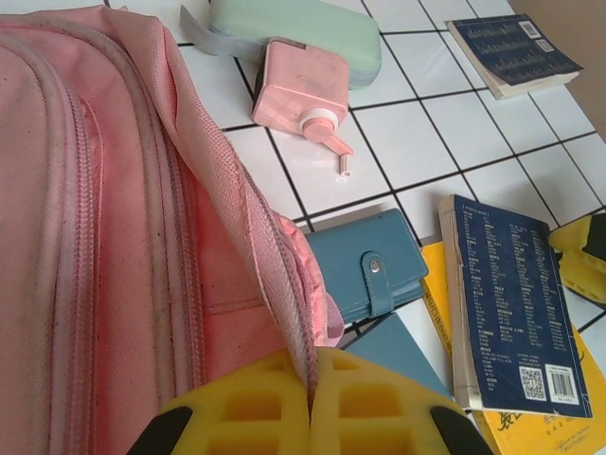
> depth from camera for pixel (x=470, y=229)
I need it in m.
0.351
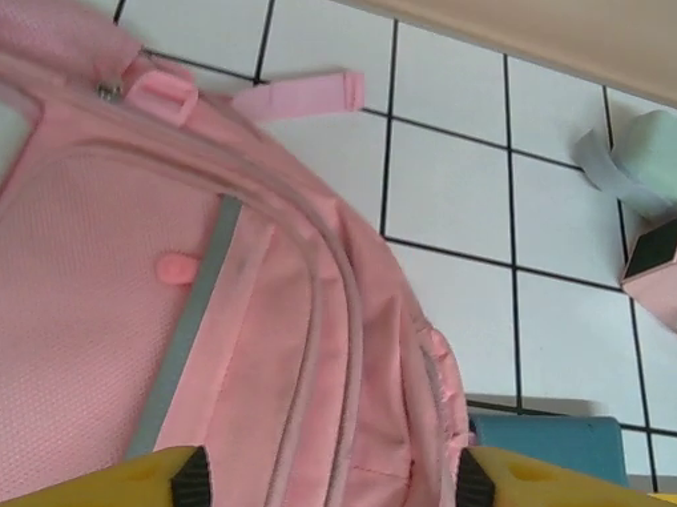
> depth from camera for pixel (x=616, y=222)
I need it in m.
0.421
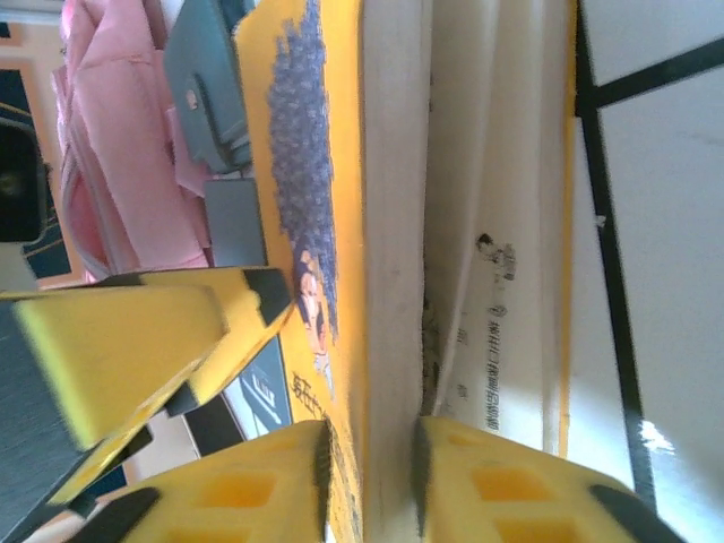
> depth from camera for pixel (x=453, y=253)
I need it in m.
0.113
